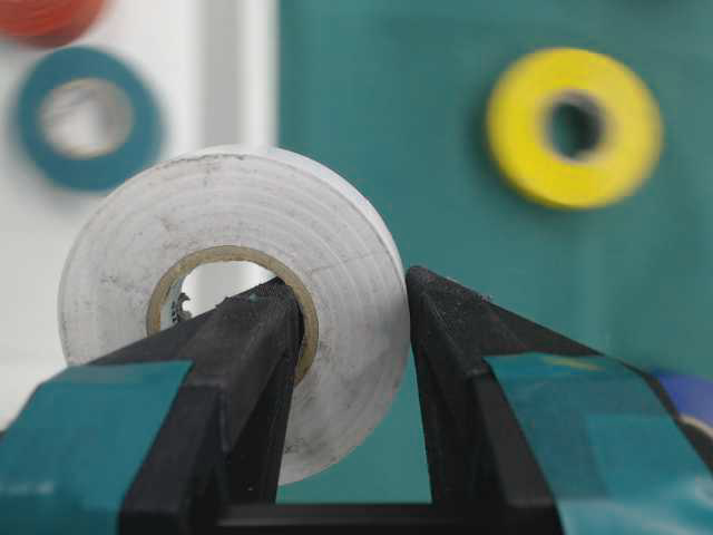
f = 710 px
- pixel (201, 467) camera distance: 3.0 inches
- pixel (173, 483) vs the white tape roll at pixel (280, 201) farther: The white tape roll at pixel (280, 201)
- camera-to-pixel (497, 122) distance: 13.2 inches
- the white case at pixel (213, 67) distance to camera: 13.8 inches
- distance camera to pixel (148, 427): 3.1 inches
- real distance the white case at pixel (213, 67) to the white tape roll at pixel (280, 201): 9.4 inches
- Euclidean pixel (201, 467)–pixel (148, 427): 0.3 inches
